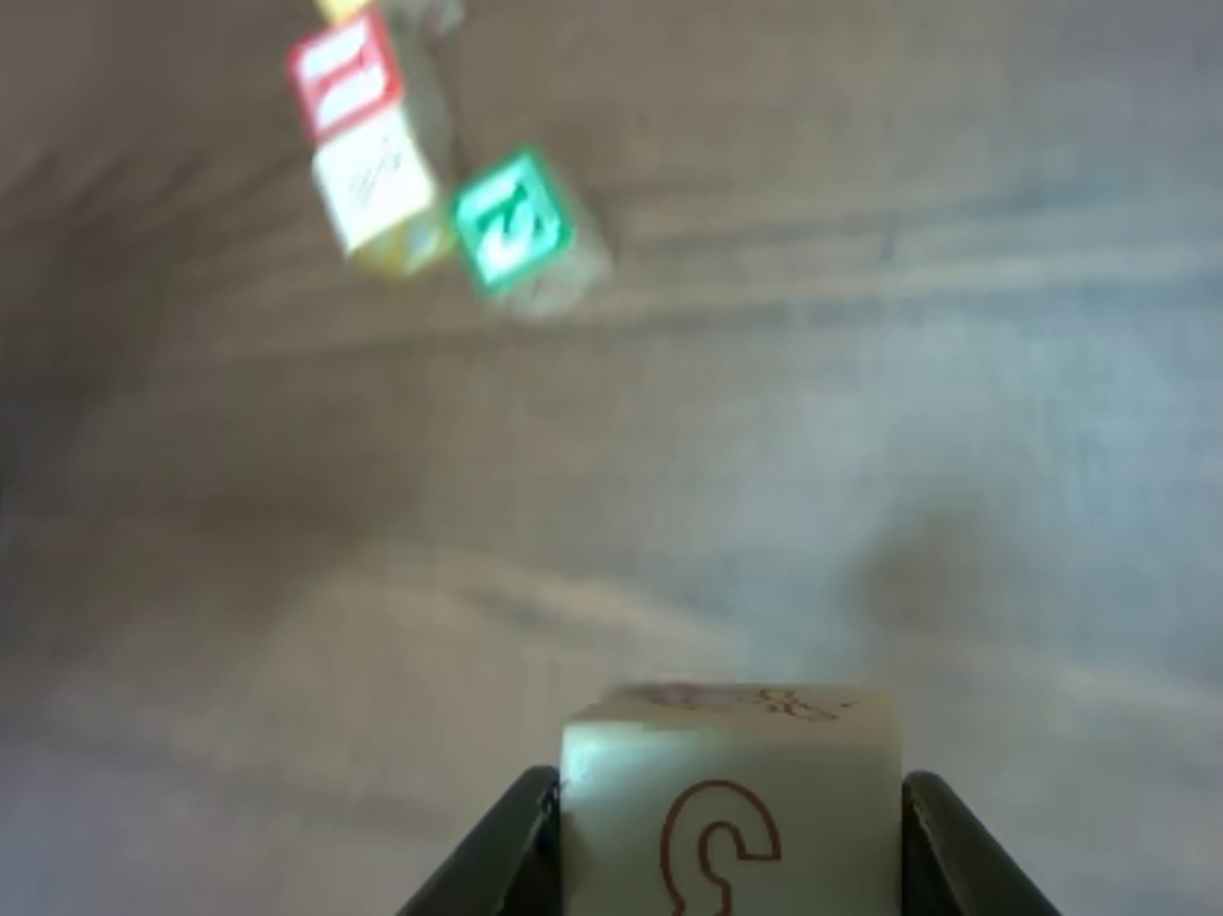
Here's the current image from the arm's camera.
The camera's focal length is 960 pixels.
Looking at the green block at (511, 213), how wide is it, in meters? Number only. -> 0.030
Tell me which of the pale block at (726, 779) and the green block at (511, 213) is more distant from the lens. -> green block
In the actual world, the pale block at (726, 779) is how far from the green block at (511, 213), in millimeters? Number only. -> 200
